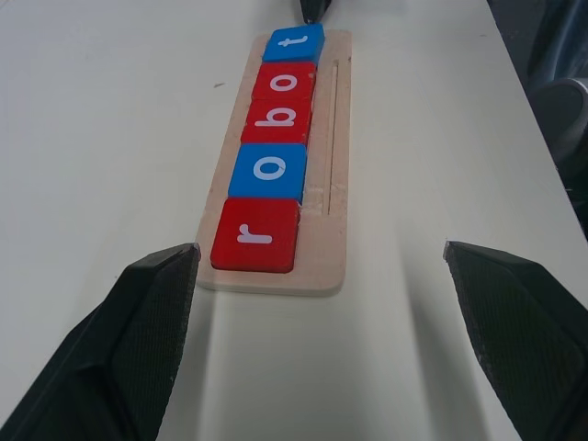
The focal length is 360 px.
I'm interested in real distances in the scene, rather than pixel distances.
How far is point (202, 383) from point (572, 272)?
15.0cm

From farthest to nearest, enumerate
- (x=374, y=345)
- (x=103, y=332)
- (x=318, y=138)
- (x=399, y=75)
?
1. (x=399, y=75)
2. (x=318, y=138)
3. (x=374, y=345)
4. (x=103, y=332)

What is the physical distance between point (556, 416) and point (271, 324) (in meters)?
0.095

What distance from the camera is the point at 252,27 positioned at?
252mm

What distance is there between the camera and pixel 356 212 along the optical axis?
0.165 meters

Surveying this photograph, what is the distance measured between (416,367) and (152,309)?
0.097 metres

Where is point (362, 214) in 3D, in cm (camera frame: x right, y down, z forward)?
(3.1, -0.3, 16.4)

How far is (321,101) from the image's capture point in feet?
0.625

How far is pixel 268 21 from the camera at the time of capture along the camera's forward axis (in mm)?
253

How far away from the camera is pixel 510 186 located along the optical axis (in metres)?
0.168

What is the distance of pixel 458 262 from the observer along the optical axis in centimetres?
9.7

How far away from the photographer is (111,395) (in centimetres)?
6.0

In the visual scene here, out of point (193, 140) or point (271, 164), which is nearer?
point (271, 164)

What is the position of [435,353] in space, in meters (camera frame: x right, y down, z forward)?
(0.050, 0.048, 0.129)

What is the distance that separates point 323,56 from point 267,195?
4.52 inches

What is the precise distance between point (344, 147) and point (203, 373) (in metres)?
0.116

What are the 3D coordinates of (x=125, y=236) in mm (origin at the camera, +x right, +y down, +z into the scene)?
(-77, 7, 165)

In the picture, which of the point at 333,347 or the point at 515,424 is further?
the point at 333,347

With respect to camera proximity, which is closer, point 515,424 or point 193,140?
point 515,424

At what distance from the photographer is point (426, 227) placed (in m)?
0.157

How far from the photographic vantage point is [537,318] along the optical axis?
0.067 m

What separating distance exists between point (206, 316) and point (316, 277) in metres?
0.047

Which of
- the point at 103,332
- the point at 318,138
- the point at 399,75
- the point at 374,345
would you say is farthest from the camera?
the point at 399,75
